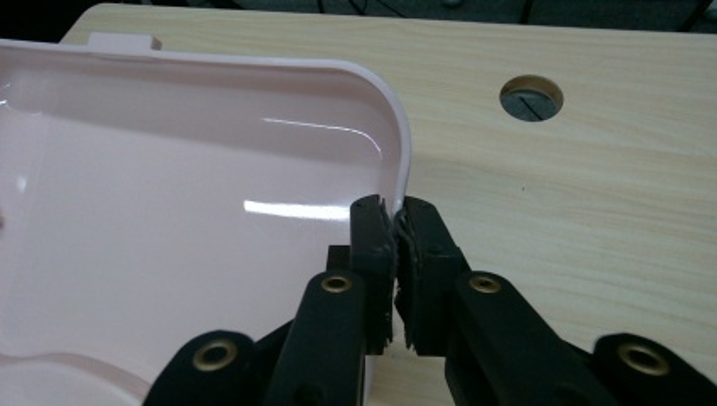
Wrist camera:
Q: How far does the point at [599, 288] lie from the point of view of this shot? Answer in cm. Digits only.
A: 23.3
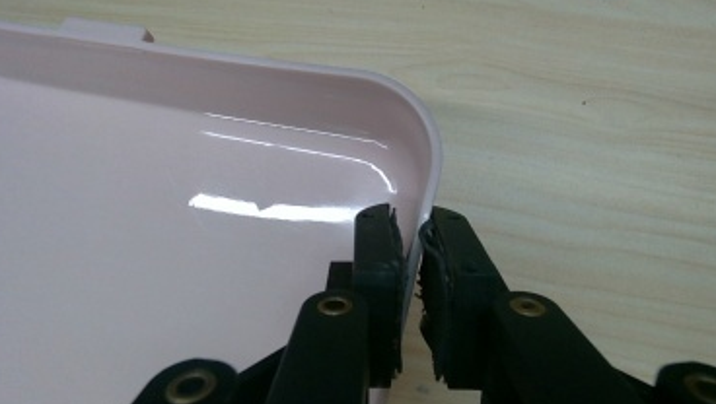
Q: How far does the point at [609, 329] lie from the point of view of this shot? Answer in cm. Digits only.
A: 17.7
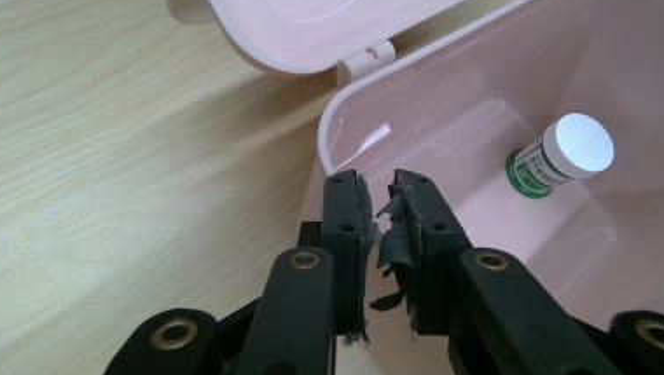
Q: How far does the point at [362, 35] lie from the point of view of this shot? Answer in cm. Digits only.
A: 15.4
